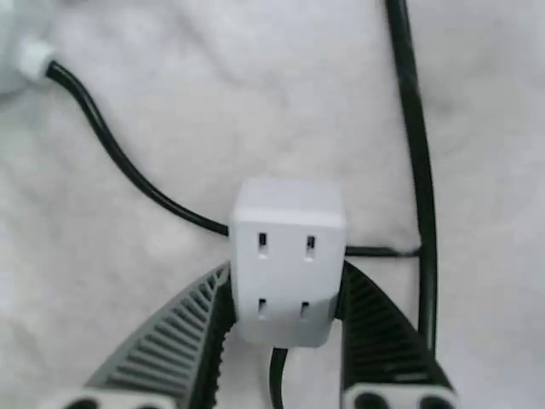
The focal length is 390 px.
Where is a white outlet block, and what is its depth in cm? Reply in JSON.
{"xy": [289, 246], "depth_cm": 9.7}
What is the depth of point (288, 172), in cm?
11.3
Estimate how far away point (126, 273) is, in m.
0.130
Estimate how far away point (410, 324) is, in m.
0.096
